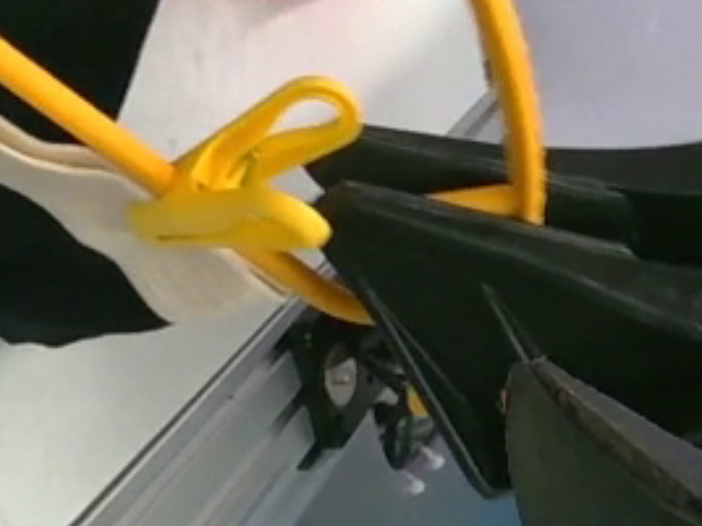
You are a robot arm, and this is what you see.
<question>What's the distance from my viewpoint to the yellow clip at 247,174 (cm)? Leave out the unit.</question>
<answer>19.8</answer>
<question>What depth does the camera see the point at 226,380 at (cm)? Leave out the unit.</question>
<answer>41.9</answer>
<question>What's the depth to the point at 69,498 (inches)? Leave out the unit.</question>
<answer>13.0</answer>
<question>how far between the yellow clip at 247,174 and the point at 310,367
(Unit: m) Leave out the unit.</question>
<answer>0.281</answer>
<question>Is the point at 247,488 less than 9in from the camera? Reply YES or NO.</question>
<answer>NO</answer>
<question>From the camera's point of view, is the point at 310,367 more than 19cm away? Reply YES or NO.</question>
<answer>YES</answer>
